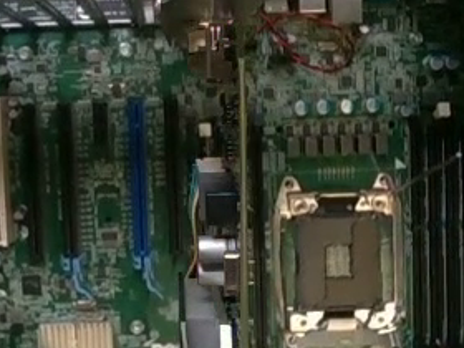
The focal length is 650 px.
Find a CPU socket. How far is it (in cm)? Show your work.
Pixel: (335, 241)
Opposite edges: (335, 192), (337, 331)
Apparent span = sqrt((337 - 335)^2 + (331 - 192)^2) = 139 px
Physical span ≈ 8.3 cm
Depth = focal length * physical span / apparent span = 650 * 8.3 / 139 = 38.8 cm
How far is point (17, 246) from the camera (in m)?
0.386
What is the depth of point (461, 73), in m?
0.380
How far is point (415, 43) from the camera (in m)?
0.381
